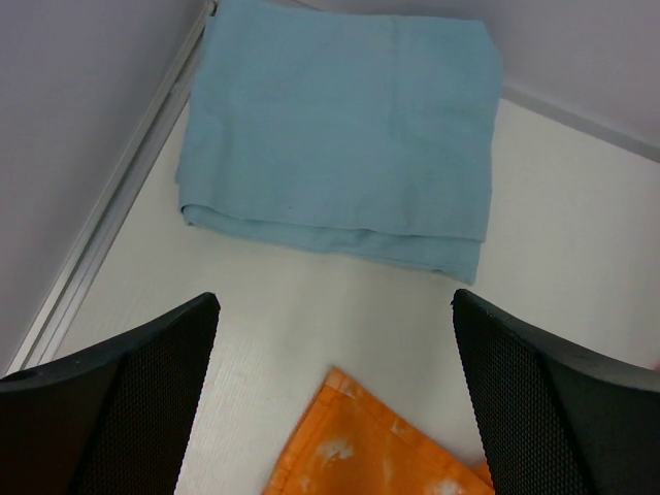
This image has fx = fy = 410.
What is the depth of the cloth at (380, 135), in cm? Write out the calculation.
True size ≈ 32.9 cm
Edges: (191, 102), (488, 154)
Size in pixels = √((488 - 191)² + (154 - 102)²) = 302 px
Depth = focal length × true size / size in pixels = 410 × 32.9 / 302 = 44.7 cm
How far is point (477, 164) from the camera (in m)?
0.448
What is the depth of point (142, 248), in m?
0.419
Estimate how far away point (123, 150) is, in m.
0.460
